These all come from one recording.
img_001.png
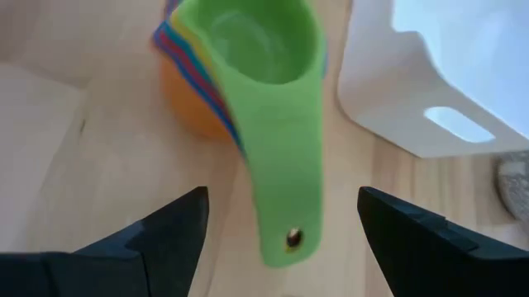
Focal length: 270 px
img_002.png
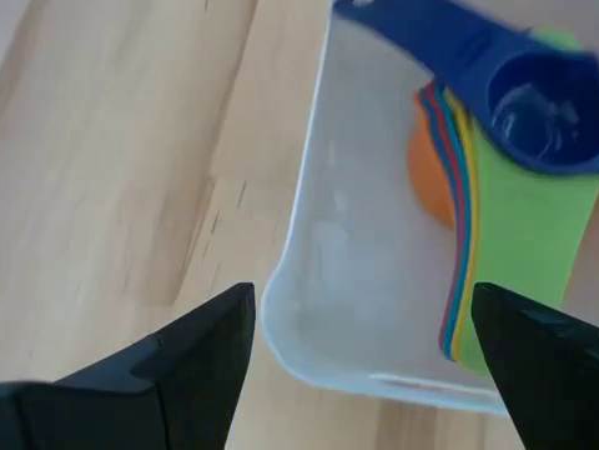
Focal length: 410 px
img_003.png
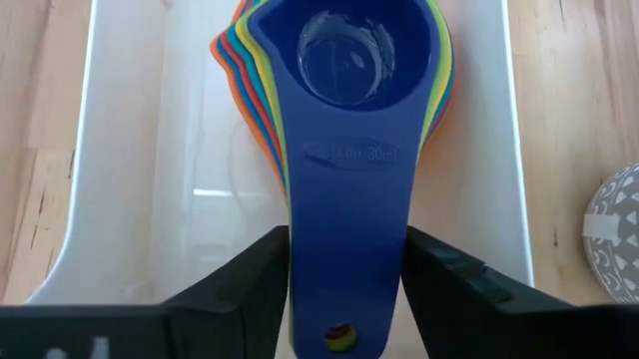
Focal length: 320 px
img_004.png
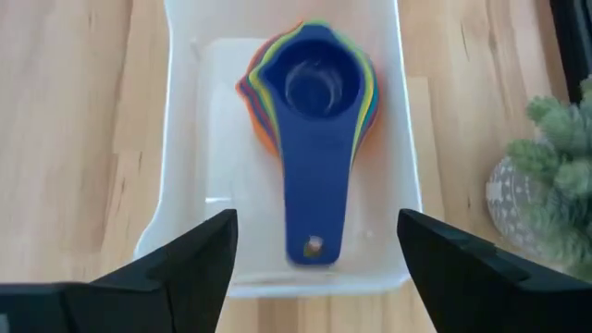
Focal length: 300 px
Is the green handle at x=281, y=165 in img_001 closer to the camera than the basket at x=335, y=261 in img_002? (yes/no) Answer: Yes.
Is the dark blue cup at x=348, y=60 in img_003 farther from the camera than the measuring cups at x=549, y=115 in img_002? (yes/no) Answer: No.
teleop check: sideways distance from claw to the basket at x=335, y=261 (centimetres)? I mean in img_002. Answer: left: 0.9
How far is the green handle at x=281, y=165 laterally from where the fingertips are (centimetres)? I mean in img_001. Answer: left: 0.3
